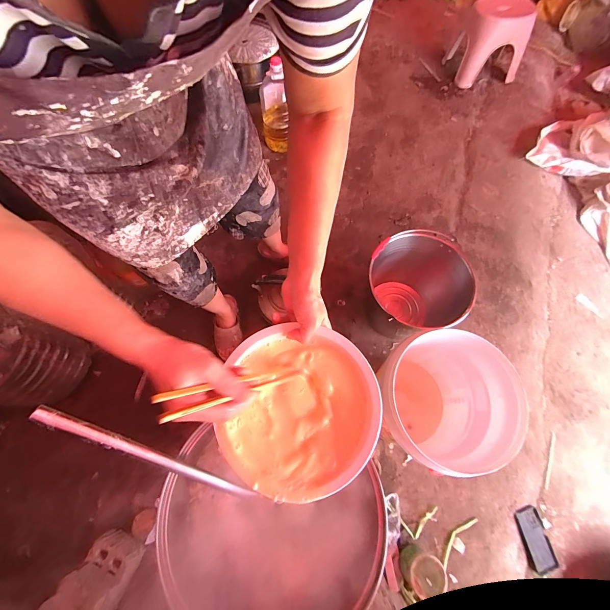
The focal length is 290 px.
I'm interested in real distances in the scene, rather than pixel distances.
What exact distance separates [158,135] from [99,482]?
1.01 metres

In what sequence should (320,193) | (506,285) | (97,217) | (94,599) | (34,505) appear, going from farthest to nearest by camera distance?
(506,285) → (34,505) → (94,599) → (97,217) → (320,193)

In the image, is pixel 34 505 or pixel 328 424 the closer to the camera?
pixel 328 424

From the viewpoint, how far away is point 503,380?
66.7cm

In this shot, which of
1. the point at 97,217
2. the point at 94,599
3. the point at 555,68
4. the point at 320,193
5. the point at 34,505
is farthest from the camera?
the point at 555,68

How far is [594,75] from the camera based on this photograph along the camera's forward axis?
5.225 feet

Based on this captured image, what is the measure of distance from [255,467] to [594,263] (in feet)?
5.27

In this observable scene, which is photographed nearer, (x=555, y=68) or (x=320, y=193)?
(x=320, y=193)

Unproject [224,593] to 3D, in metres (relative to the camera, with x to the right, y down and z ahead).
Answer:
(-0.107, 0.382, 0.384)

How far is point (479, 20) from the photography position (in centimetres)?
140.8

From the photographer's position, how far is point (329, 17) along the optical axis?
228 millimetres

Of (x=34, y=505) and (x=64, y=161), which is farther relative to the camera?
(x=34, y=505)

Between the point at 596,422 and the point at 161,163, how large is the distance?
4.860 feet

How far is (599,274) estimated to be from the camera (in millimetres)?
1206

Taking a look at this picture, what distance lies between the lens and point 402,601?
769 mm

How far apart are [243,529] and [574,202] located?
6.014 feet

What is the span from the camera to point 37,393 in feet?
2.67

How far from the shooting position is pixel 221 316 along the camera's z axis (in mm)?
983

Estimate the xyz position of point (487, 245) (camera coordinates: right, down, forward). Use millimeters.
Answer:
(760, -247, 1203)

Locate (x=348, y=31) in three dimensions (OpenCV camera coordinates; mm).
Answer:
(36, -227, 241)

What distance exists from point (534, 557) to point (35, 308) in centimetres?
132.7

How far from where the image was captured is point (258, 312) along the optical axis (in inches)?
43.11

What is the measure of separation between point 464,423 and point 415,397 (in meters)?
0.21
